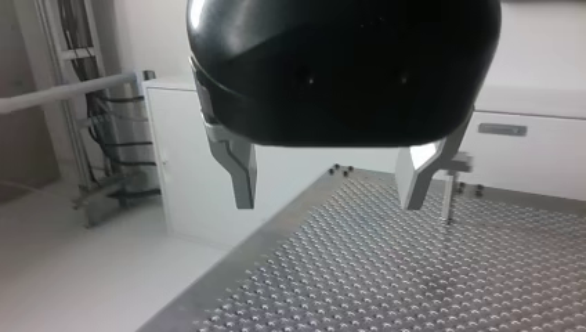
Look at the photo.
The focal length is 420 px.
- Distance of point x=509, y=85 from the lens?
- 133.5cm
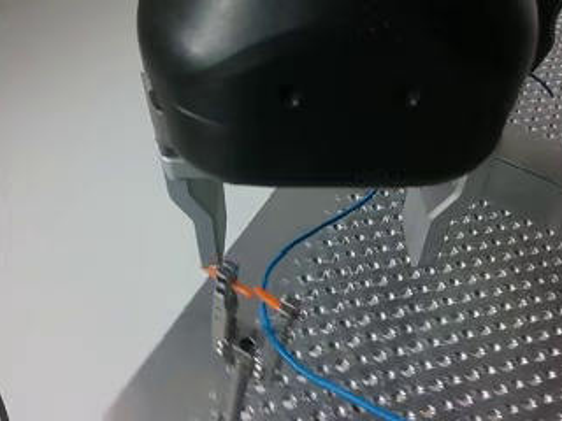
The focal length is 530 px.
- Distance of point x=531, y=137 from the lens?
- 55.2cm
